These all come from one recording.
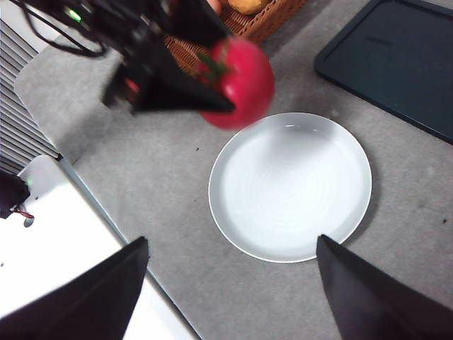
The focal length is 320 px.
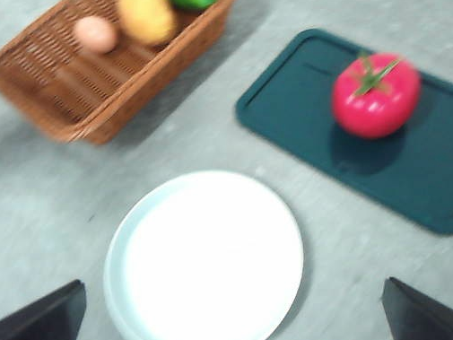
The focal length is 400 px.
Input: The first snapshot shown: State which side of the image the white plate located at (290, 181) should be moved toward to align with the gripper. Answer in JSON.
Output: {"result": "left"}
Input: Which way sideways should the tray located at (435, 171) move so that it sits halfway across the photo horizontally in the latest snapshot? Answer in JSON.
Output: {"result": "left"}
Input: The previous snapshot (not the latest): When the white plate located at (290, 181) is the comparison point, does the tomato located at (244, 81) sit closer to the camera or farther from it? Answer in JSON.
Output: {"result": "closer"}
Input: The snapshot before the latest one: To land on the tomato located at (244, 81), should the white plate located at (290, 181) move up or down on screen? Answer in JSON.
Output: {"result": "up"}
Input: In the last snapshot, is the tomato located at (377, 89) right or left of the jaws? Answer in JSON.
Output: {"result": "right"}
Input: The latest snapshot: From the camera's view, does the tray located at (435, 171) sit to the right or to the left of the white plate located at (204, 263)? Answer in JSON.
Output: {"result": "right"}
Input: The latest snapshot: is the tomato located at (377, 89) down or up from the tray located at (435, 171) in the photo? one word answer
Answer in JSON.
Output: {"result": "up"}
